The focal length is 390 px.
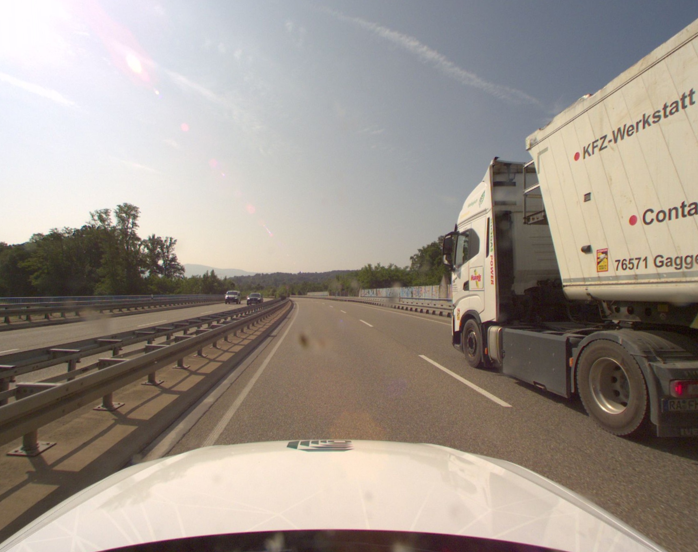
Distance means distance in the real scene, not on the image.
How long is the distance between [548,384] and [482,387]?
1062 millimetres

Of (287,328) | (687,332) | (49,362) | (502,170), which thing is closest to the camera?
(687,332)

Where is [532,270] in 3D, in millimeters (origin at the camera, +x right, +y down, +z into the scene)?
(2908, -69, 6610)

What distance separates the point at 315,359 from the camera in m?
8.94

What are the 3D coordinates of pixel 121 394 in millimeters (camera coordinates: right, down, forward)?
(-3174, 1634, 5158)

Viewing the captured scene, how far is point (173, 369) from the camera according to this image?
7006 mm

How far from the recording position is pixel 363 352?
1005cm

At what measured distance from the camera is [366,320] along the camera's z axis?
68.5 feet

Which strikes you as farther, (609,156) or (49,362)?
(49,362)

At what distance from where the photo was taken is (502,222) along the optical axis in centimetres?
705

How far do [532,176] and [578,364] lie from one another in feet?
10.6

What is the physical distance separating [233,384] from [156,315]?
2391 centimetres

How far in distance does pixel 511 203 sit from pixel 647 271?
118 inches

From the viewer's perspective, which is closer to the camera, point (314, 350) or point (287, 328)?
point (314, 350)

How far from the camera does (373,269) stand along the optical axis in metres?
70.9

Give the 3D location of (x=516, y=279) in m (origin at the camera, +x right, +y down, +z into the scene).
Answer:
(2.60, 0.07, 6.48)

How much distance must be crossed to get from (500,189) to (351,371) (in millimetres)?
4210

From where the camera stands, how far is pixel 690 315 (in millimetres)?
4574

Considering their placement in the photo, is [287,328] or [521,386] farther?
[287,328]

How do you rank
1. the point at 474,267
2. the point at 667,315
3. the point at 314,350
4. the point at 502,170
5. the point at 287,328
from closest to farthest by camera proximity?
the point at 667,315, the point at 502,170, the point at 474,267, the point at 314,350, the point at 287,328

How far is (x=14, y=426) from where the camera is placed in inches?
106

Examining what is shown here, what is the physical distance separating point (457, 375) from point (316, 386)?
8.87 ft

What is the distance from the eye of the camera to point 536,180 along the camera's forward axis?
6852 millimetres
